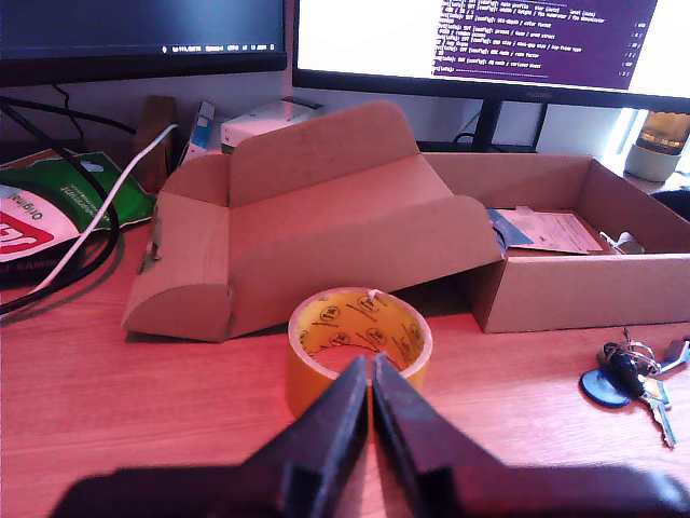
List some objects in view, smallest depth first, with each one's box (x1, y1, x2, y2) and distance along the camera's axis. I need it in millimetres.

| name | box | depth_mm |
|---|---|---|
| orange tape roll | [286, 287, 432, 418] | 329 |
| bunch of keys | [580, 328, 690, 448] | 336 |
| black computer monitor | [0, 0, 287, 87] | 353 |
| open cardboard box | [425, 153, 690, 332] | 354 |
| green plastic bag | [0, 152, 155, 280] | 412 |
| open cardboard box | [123, 103, 501, 341] | 444 |
| white small box | [180, 101, 216, 165] | 515 |
| black computer monitor | [293, 0, 690, 150] | 569 |
| white small box | [221, 97, 322, 154] | 591 |

